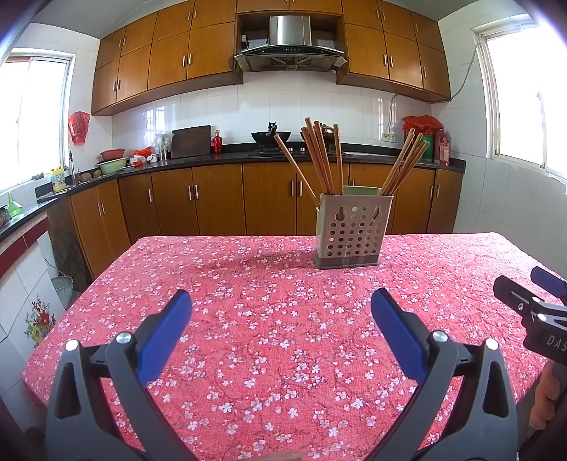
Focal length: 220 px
**In this image, which is closer: the point at [383, 66] or the point at [390, 201]?**
The nearer one is the point at [390, 201].

**In this image, which is closer: the point at [104, 188] or the point at [396, 108]?**
The nearer one is the point at [104, 188].

**Camera distance of the point at [291, 209] in cm? Roughly is fine.**
Around 152cm.

